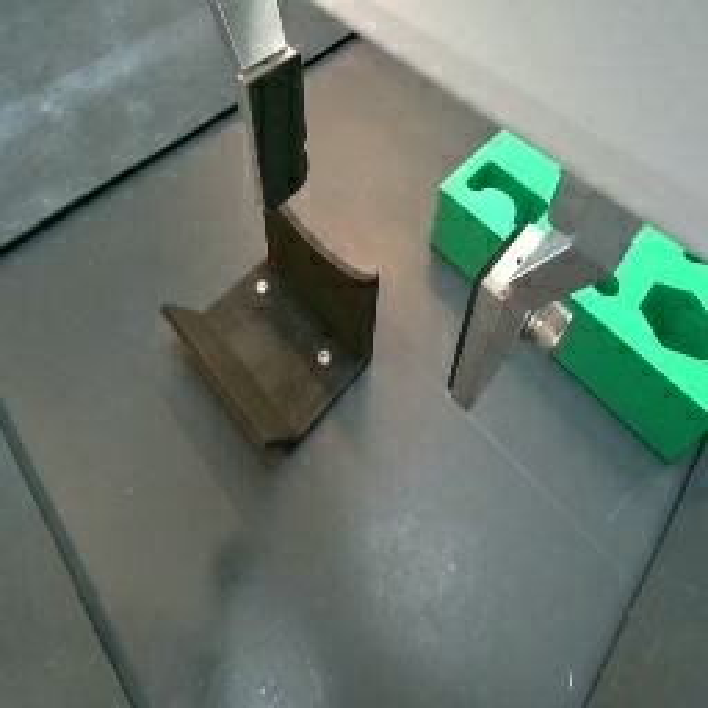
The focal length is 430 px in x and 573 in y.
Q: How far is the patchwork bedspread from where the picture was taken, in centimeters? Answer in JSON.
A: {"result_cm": null}
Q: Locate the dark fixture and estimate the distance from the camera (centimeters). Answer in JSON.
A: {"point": [277, 347], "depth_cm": 33.9}
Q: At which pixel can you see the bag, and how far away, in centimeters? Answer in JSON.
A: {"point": null, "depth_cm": null}
